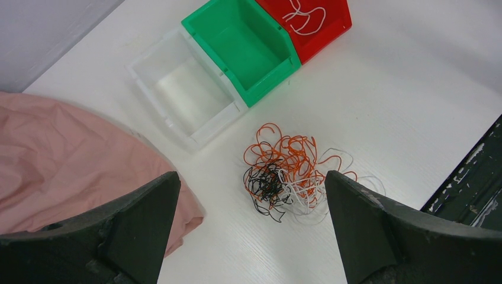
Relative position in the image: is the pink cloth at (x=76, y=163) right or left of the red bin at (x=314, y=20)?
left
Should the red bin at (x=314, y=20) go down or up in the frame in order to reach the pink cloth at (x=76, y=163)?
down
